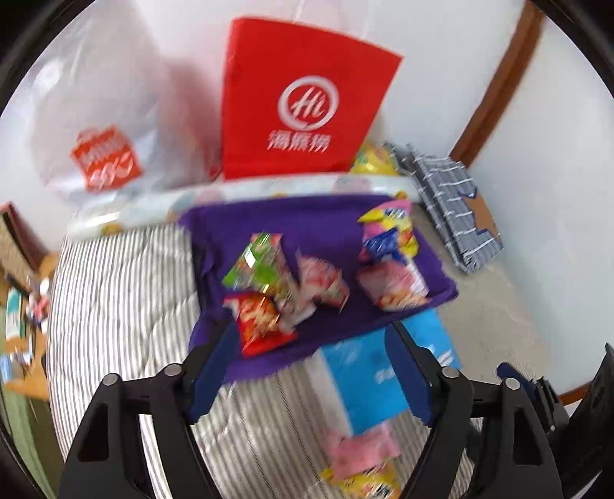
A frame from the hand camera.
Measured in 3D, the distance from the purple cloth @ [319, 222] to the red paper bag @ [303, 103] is 7.0 in.
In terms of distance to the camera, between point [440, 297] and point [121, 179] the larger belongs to point [440, 297].
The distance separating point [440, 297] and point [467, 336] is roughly 4.0 in.
